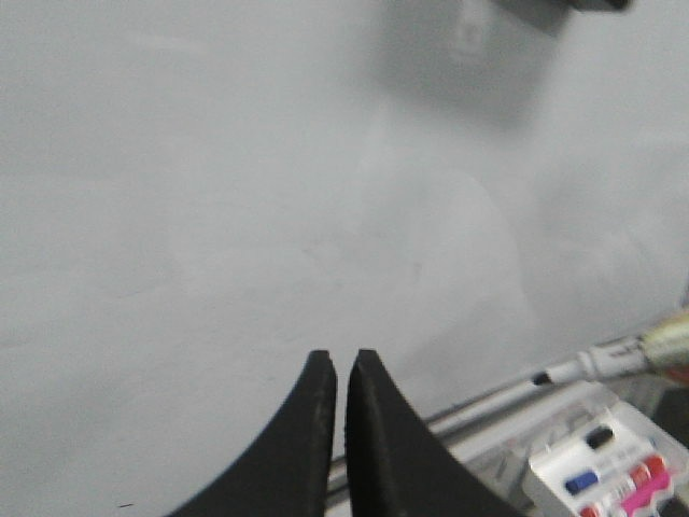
Is the point at (451, 287) set back farther from the camera than the point at (142, 470)? True or false?
Answer:
true
Is the point at (289, 389) set back farther from the camera than the point at (564, 499)? True or false?
Answer:
false
Is the point at (106, 315) set back farther from the camera than the point at (660, 310)? True or false?
Answer:
false
Check whether the distance from the camera to the point at (379, 285) exceeds 20in. True or false?
Answer:
false
